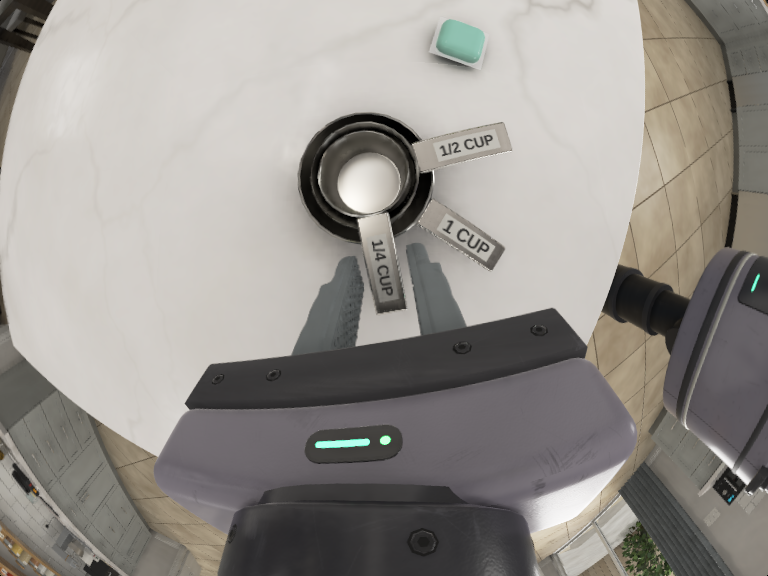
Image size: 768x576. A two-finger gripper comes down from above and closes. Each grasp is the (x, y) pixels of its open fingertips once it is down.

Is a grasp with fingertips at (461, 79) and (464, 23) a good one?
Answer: Yes

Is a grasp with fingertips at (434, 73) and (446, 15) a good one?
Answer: Yes

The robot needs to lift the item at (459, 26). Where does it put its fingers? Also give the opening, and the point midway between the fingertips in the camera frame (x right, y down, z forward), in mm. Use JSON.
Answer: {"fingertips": [[420, 37], [490, 59]], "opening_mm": 61, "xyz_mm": [60, -199, 175]}

